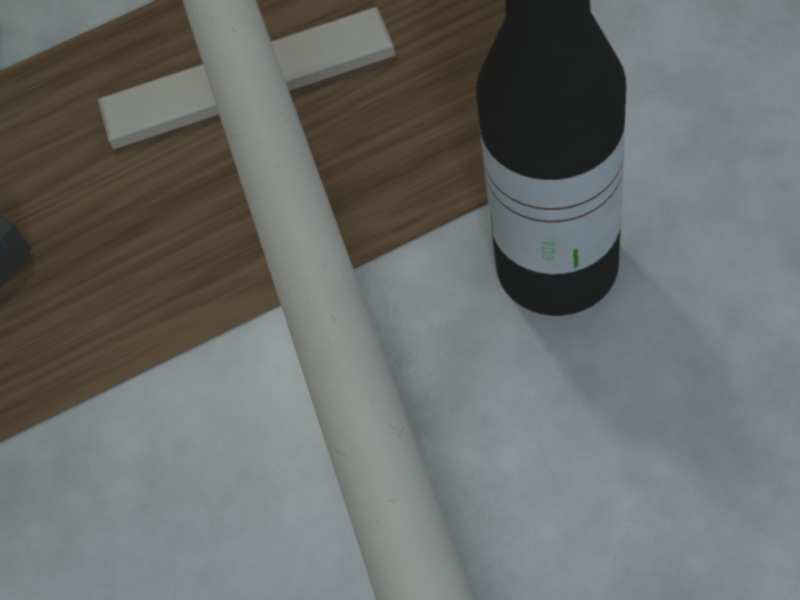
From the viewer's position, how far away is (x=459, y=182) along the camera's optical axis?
68.6 centimetres

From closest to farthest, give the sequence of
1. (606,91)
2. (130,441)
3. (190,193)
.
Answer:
(606,91) → (130,441) → (190,193)

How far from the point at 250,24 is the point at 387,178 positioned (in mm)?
279

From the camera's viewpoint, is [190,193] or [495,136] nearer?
[495,136]

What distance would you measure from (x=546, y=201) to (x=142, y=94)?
0.881 ft

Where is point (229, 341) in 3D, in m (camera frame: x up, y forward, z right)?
(-0.020, 0.659, -0.083)

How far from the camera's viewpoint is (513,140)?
529mm

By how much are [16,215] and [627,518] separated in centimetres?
35.4

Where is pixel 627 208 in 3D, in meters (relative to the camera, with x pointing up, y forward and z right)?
(0.045, 0.669, 0.113)

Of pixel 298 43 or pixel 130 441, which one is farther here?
pixel 298 43

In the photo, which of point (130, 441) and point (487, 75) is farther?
point (130, 441)

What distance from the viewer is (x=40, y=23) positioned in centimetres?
77.8

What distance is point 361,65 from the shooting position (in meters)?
0.728

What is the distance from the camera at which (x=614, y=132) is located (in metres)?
0.537

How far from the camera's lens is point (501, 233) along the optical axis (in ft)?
1.981

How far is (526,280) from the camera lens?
623 mm

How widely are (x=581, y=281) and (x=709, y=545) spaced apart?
0.429ft

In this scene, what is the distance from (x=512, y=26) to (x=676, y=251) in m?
0.198

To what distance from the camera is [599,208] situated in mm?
574

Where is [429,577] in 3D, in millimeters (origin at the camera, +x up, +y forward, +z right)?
(-66, 322, 7)

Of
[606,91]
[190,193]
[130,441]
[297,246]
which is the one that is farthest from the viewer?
[190,193]

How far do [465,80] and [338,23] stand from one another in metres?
0.077

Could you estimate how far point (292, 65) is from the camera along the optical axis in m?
0.722
